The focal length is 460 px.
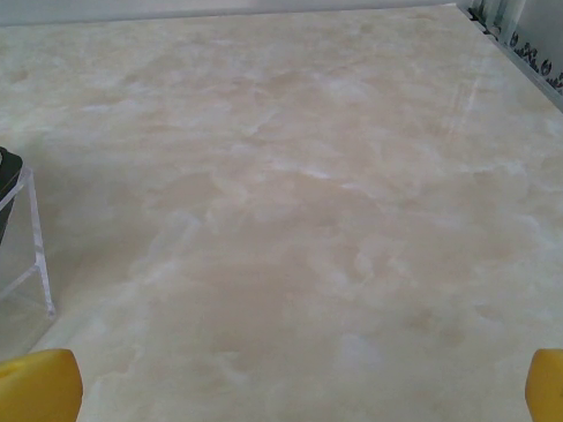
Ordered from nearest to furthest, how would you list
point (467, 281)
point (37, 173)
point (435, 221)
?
1. point (467, 281)
2. point (435, 221)
3. point (37, 173)

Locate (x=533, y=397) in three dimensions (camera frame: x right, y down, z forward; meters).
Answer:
(0.052, 0.038, 0.091)

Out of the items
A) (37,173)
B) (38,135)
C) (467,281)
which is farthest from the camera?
(38,135)

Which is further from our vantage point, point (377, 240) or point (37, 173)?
point (37, 173)

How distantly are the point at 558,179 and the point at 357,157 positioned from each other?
0.118 m

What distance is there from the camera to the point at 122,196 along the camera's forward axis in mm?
244

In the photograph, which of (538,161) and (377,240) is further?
(538,161)

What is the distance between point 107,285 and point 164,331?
37 mm

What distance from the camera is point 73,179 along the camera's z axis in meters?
0.254

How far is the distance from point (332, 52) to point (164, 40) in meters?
0.136

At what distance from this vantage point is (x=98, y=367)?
18.0 centimetres

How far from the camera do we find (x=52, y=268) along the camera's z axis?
0.213 meters

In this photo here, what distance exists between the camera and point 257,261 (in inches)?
8.46

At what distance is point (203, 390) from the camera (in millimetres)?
173

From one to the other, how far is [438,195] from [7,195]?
20.0cm

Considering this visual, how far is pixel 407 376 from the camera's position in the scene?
17.6 cm

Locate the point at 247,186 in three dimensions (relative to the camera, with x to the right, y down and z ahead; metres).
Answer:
(-0.018, -0.014, 0.250)

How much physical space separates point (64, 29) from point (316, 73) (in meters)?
0.215

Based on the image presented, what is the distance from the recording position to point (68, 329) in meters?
0.191

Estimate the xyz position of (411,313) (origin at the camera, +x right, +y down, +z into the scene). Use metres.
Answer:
(0.057, 0.044, 0.196)

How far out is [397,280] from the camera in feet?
0.679

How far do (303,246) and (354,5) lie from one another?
12.74 inches

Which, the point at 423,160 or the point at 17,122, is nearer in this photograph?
the point at 423,160
